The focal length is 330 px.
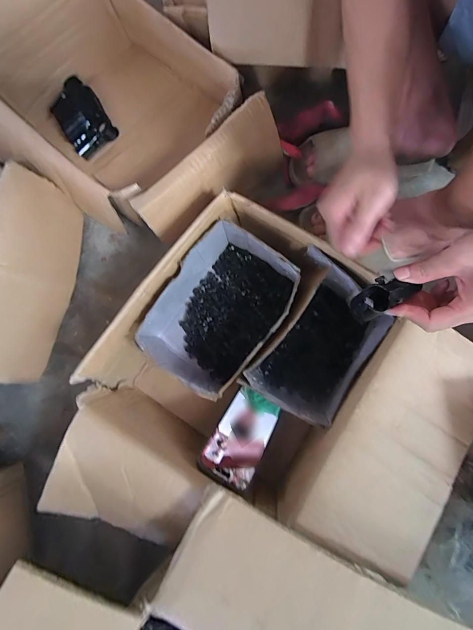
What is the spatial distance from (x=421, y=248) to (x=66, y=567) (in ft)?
2.186

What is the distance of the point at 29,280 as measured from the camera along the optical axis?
50.6cm

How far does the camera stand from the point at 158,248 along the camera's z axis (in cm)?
58.0

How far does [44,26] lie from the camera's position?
1.695 feet

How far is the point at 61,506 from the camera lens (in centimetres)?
45.0

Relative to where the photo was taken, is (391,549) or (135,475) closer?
(391,549)

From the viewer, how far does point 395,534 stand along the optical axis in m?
0.355

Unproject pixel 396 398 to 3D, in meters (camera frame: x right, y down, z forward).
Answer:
(0.190, 0.094, 0.375)

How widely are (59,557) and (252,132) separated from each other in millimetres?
650

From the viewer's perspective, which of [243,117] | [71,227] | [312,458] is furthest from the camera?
[71,227]

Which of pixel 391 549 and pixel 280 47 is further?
pixel 280 47

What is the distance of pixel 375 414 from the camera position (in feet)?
1.221

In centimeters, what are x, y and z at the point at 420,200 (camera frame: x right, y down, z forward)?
(26.2, -16.4, 41.5)

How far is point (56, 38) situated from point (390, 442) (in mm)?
803

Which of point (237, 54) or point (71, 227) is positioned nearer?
point (237, 54)

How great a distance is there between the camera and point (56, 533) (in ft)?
1.732

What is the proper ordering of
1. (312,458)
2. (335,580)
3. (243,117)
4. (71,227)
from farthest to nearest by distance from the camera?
(71,227) > (243,117) > (312,458) > (335,580)

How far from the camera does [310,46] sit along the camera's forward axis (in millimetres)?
457

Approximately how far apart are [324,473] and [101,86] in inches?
30.20

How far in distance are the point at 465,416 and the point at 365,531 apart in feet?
0.573

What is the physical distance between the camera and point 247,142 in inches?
18.76

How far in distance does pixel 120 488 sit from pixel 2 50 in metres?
0.663

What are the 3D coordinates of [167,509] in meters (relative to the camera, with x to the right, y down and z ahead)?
(-0.073, 0.216, 0.414)
